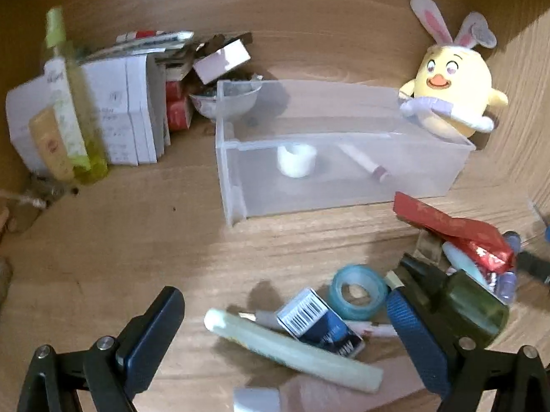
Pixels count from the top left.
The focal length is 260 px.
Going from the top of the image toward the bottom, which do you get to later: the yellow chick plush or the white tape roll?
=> The white tape roll
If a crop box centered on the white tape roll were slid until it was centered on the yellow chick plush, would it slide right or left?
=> Right
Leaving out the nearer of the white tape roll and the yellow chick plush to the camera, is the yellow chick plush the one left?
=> Yes
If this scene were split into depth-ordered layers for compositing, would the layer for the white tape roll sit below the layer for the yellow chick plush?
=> No
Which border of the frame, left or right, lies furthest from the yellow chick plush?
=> Left
